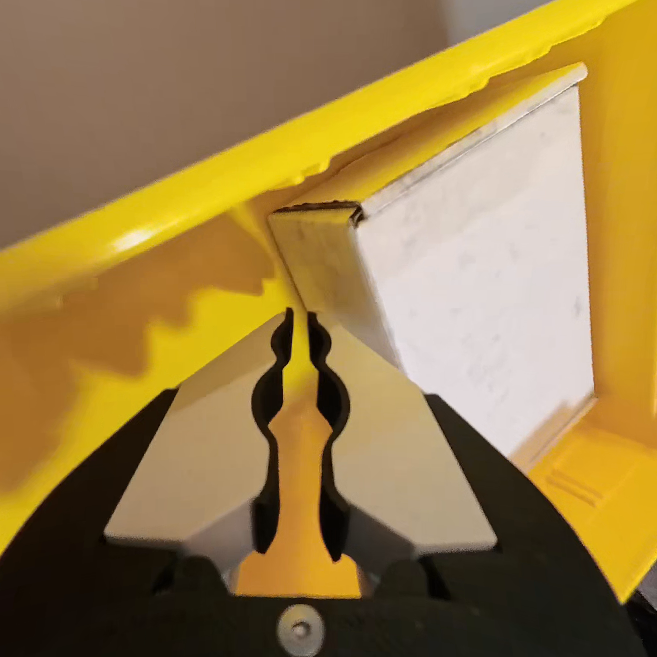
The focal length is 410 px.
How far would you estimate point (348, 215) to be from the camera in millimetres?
113

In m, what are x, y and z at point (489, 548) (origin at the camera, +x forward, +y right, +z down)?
(0.063, 0.025, 0.034)

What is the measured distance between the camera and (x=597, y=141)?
0.164 meters

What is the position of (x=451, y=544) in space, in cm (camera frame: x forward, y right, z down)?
(6.3, 1.9, 3.4)

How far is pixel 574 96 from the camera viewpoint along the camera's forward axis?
149 mm

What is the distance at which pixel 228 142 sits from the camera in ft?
0.467

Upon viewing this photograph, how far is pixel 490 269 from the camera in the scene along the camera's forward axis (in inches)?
5.74

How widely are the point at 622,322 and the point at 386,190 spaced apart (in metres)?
0.146

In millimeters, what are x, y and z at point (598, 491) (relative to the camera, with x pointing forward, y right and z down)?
(205, 131, 81)

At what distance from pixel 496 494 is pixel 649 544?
0.167 meters

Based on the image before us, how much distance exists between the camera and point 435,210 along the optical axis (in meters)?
0.125

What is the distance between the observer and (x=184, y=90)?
13.1cm

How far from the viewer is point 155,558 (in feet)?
0.191

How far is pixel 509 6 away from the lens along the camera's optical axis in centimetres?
20.1
